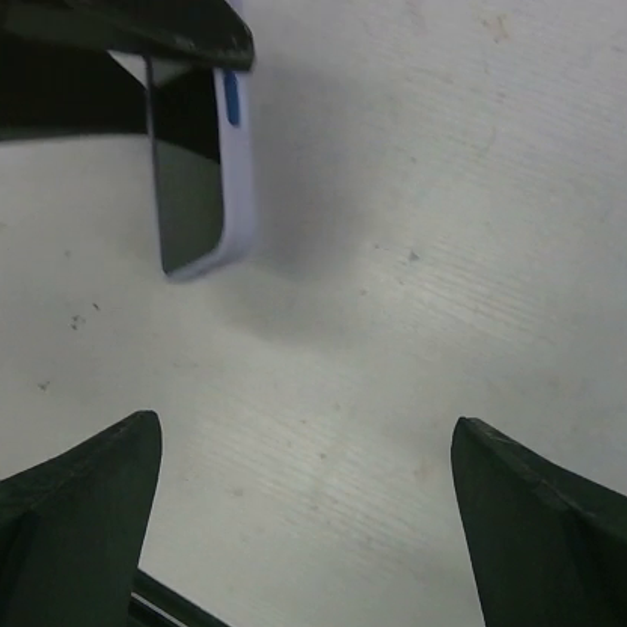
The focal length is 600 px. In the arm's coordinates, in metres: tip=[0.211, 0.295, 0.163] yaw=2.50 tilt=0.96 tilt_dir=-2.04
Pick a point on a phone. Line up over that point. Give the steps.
Phone: pixel (198, 124)
Going straight down, the gripper lands at: (385, 413)
Error right in the picture ~ -0.052 m
Error up in the picture ~ 0.106 m
Picture right, in the arm's axes = (cos(yaw), sin(yaw)) = (cos(2.50), sin(2.50)) = (-0.801, 0.598)
Picture up, in the arm's axes = (-sin(yaw), cos(yaw)) = (-0.598, -0.801)
Move = error right * picture right + error up * picture up = -0.052 * (-0.801, 0.598) + 0.106 * (-0.598, -0.801) = (-0.022, -0.116) m
New position = tip + move = (0.211, 0.295) + (-0.022, -0.116) = (0.189, 0.179) m
Distance to move = sqrt((-0.022)**2 + (-0.116)**2) = 0.118 m
Already lined up (within 0.02 m)? 0.118 >= 0.02, so no
